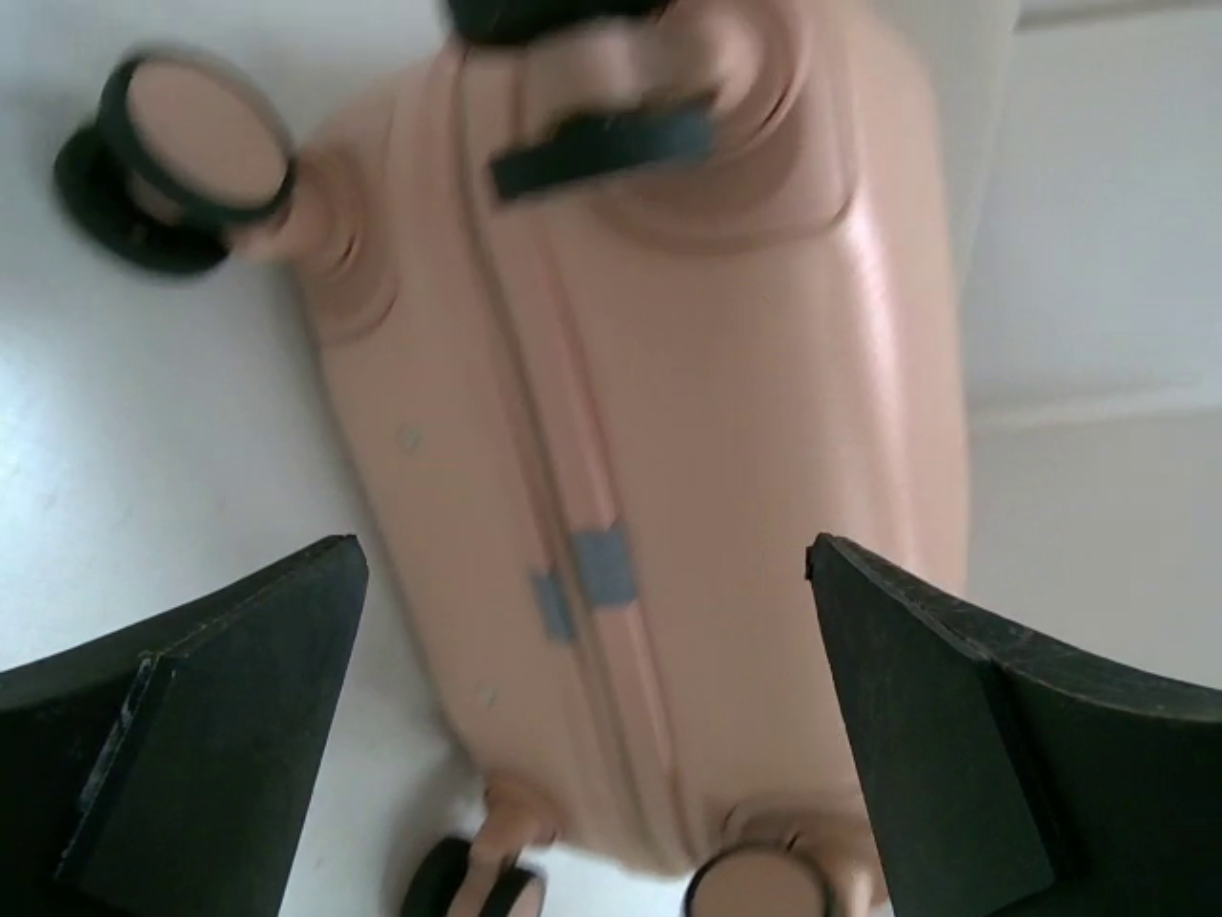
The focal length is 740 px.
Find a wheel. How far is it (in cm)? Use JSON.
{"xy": [753, 879], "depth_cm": 30.4}
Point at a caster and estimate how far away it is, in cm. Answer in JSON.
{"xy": [184, 161], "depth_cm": 22.5}
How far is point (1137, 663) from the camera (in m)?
0.813
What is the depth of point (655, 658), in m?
0.285
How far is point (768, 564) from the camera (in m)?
0.256
